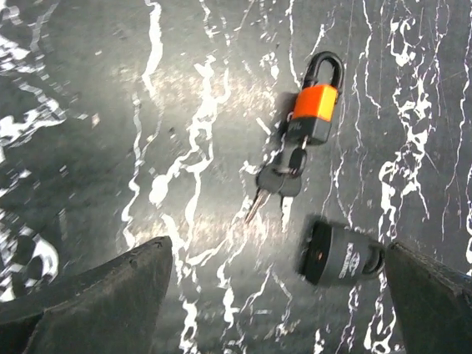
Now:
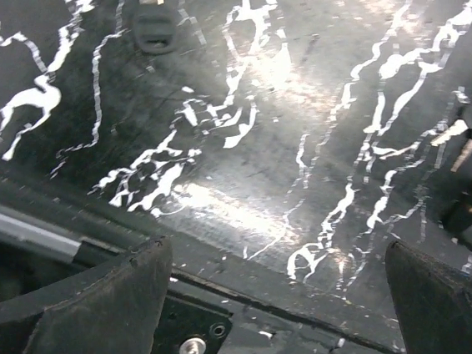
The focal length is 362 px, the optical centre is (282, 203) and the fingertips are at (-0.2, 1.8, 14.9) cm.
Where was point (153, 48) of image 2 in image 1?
out of view
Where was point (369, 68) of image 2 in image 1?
[136, 204]
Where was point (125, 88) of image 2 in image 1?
out of view
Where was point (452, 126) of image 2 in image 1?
[257, 199]
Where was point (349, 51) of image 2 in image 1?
[109, 202]
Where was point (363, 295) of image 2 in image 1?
out of view
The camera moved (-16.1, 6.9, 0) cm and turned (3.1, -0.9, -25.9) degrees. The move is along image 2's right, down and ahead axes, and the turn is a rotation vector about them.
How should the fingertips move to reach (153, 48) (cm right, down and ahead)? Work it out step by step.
Same point in image 1: out of view, so can't triangulate
Estimated depth ≈ 22.2 cm
Right of the camera = (x - centre x) × depth / focal length = (153 - 282) × 22.2 / 362 = -7.9 cm
Down from the camera = (y - centre y) × depth / focal length = (48 - 203) × 22.2 / 362 = -9.5 cm
Offset = (right, down, depth) - fingertips = (-7.9, -9.5, 22.2) - (-0.2, 1.8, 14.9) = (-7.7, -11.3, 7.3) cm
Is that point where the fingertips would close? no
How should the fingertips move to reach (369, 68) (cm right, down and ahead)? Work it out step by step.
Same point in image 1: (136, 204)
Lens distortion: small
Corrected for the turn = (136, 204) rotated by (-3.1, 0.9, 25.9) degrees = (153, 161)
Shift in x = 153 - 369 = -216 px
Pixels from centre = 153 - 282 = -129 px
Depth = (focal length × move right - pixels from centre × move ahead) / shift = (362 × (-16.1) - (-129) × 0) / (-216) = (-5828.2 - 0) / (-216) = -5828.2 / (-216) = 27.0 cm
Right of the camera = (x - centre x) × depth / focal length = (369 - 282) × 27.0 / 362 = 6.5 cm
Down from the camera = (y - centre y) × depth / focal length = (68 - 203) × 27.0 / 362 = -10.1 cm
Offset = (right, down, depth) - fingertips = (6.5, -10.1, 27.0) - (-0.2, 1.8, 14.9) = (6.7, -11.9, 12.1) cm
Is that point where the fingertips would close? no
